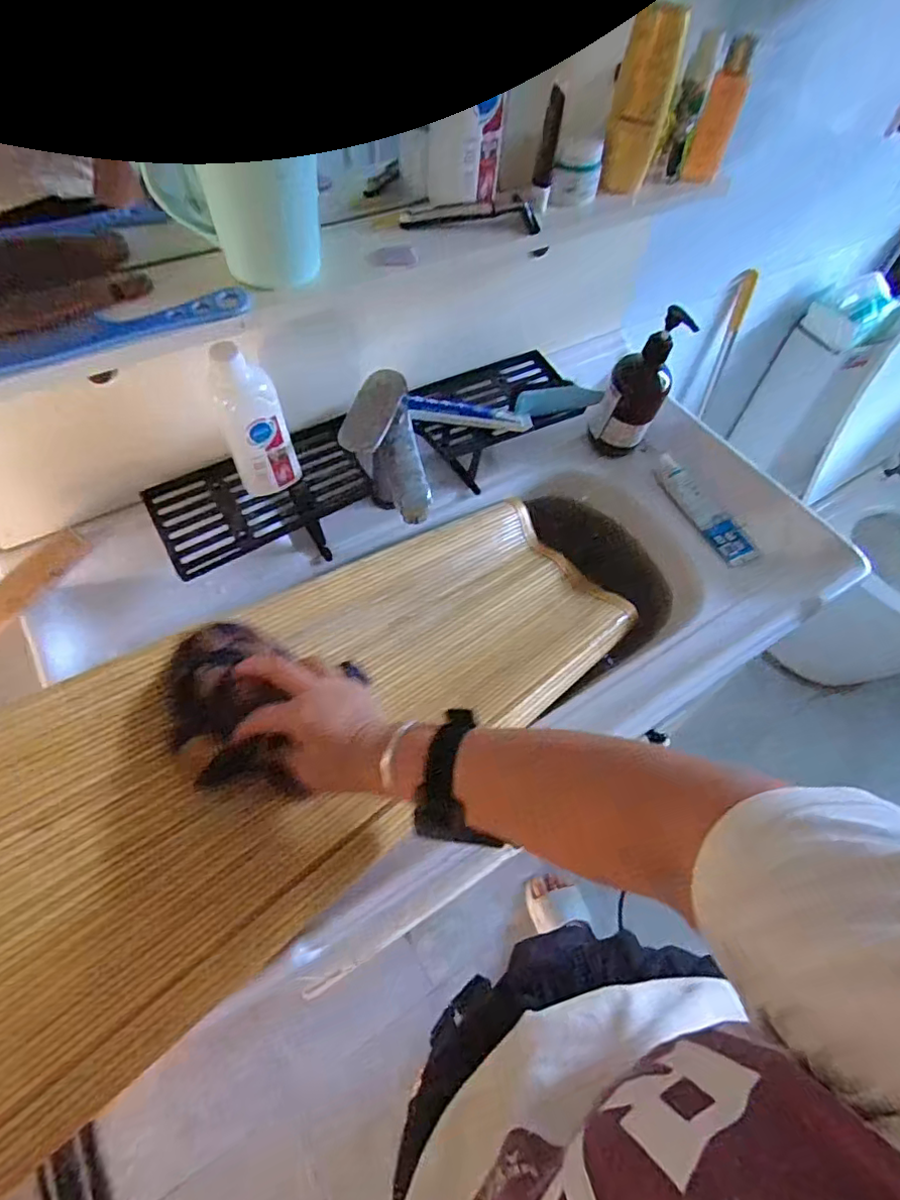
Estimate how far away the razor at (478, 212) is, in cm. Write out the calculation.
Edges: (399, 218), (540, 223)
True size parallel to the image plane: about 12.5 cm
Size in pixels = sqrt((540 - 399)^2 + (223 - 218)^2) = 141 px
Focal length: about 580 px
Distance from the camera = focal length * true size / size in pixels = 580 * 12.5 / 141 = 51.4 cm
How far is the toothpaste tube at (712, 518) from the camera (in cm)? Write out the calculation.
Edges: (659, 460), (750, 561)
True size parallel to the image plane: about 17.2 cm
Size in pixels = sqrt((750 - 659)^2 + (561 - 460)^2) = 136 px
Distance from the camera = focal length * true size / size in pixels = 580 * 17.2 / 136 = 73.4 cm
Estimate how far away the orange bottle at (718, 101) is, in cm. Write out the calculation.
Edges: (750, 34), (693, 184)
True size parallel to the image plane: about 15.9 cm
Size in pixels = sqrt((750 - 693)^2 + (184 - 34)^2) = 160 px
Distance from the camera = focal length * true size / size in pixels = 580 * 15.9 / 160 = 57.6 cm
